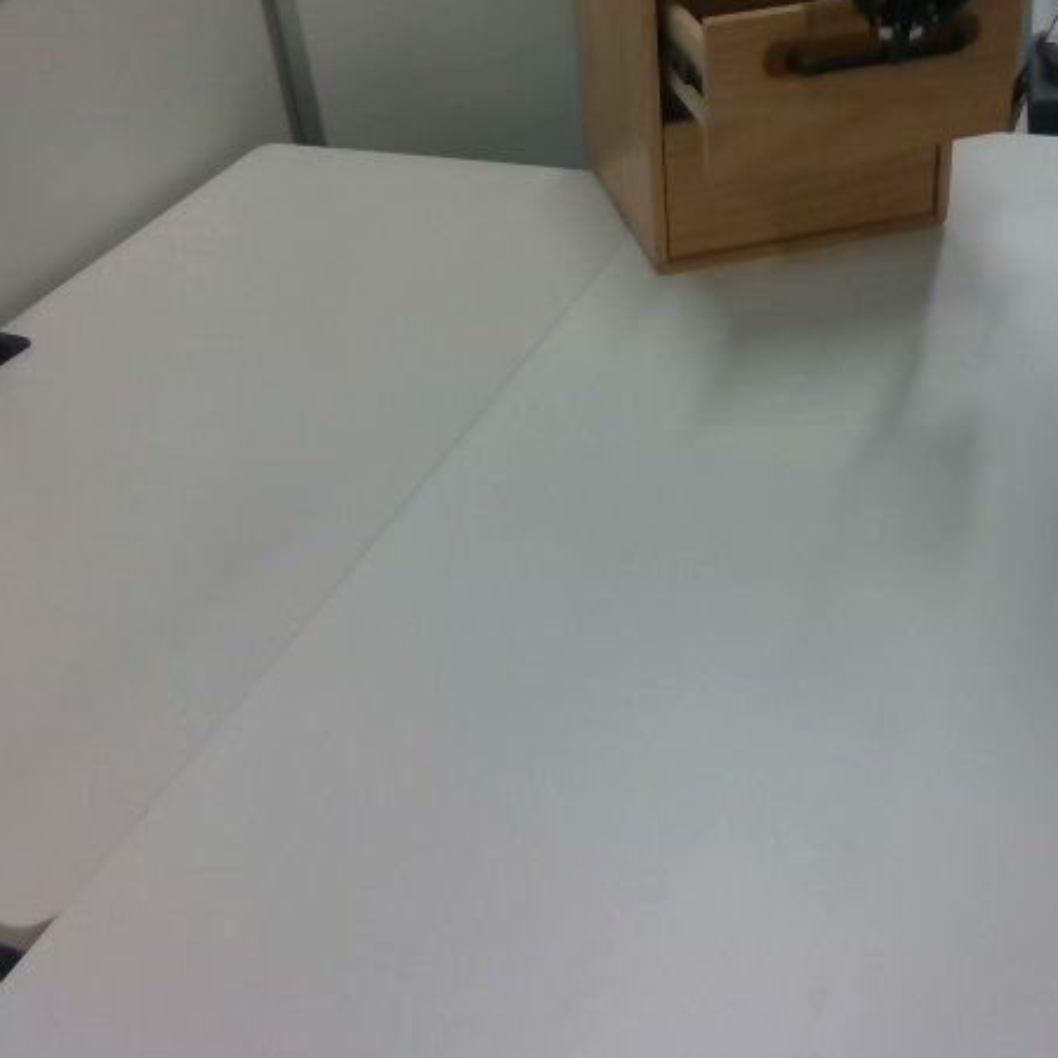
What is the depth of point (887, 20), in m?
1.24
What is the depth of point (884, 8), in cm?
123.6
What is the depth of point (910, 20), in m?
1.24
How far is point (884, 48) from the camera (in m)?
1.26
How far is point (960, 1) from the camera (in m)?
1.23
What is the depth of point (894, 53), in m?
1.27
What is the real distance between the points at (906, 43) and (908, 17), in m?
0.03
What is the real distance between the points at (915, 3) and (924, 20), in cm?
2.6
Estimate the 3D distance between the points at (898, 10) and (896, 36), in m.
0.03
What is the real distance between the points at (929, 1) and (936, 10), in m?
0.02
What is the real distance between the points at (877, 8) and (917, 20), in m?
0.04
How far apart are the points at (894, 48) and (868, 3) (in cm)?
6.0
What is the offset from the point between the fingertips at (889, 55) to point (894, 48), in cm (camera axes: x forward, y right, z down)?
-2.1, 0.0, 0.0
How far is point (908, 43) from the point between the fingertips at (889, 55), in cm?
2.3
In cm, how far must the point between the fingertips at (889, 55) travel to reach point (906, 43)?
2.6
